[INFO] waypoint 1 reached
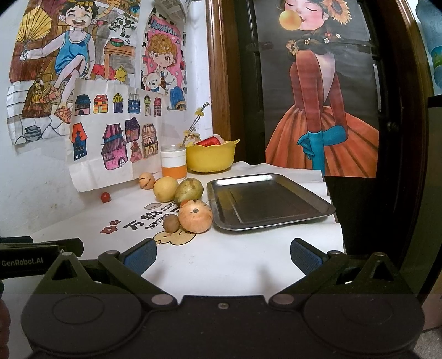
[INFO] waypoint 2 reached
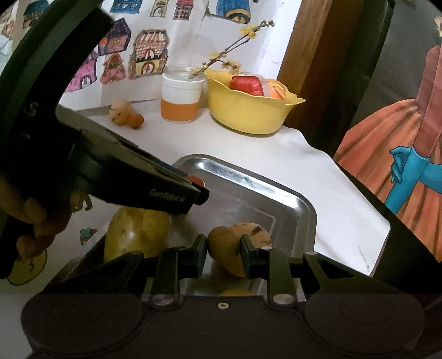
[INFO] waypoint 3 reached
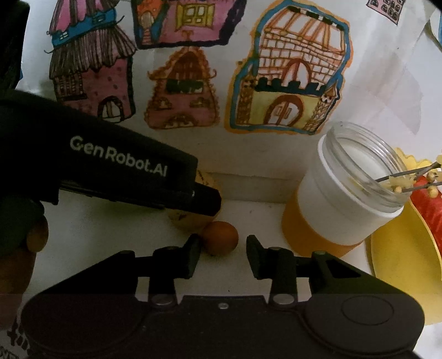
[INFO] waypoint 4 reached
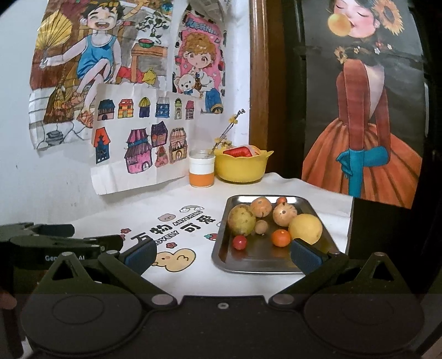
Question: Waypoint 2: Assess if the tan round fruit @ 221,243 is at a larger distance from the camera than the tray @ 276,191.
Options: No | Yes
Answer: No

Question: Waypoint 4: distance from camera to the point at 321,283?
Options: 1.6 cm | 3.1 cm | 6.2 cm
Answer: 6.2 cm

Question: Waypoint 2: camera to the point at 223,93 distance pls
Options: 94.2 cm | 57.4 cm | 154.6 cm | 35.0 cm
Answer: 35.0 cm

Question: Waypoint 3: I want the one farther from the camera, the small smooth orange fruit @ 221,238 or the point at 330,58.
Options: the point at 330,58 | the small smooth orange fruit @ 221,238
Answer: the small smooth orange fruit @ 221,238

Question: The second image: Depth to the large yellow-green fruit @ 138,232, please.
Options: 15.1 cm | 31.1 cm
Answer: 15.1 cm

